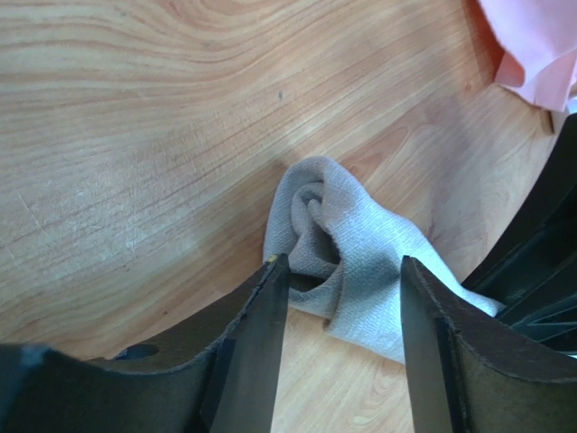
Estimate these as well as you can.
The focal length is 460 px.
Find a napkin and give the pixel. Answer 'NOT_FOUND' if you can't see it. (x=345, y=240)
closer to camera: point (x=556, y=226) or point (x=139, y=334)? point (x=139, y=334)
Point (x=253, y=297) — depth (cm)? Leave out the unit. 11.0
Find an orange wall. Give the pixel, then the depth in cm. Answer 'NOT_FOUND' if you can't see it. NOT_FOUND
